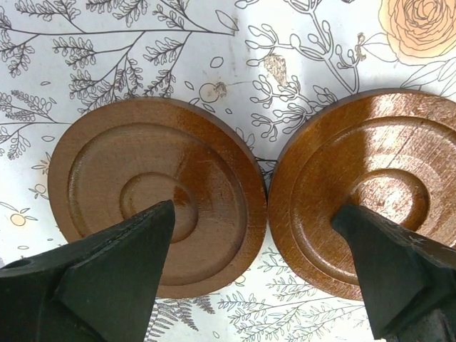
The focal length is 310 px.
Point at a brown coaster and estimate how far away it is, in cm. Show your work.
Pixel: (148, 151)
Edge pixels: (65, 132), (259, 249)
Apparent size = √((259 − 65)² + (249 − 132)²) = 227 px
Real size ≈ 10.6 cm
Depth = focal length × real size ÷ apparent size = 310 × 10.6 ÷ 227 = 14.5 cm
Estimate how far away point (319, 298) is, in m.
0.18
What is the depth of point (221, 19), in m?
0.13
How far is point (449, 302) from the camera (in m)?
0.07
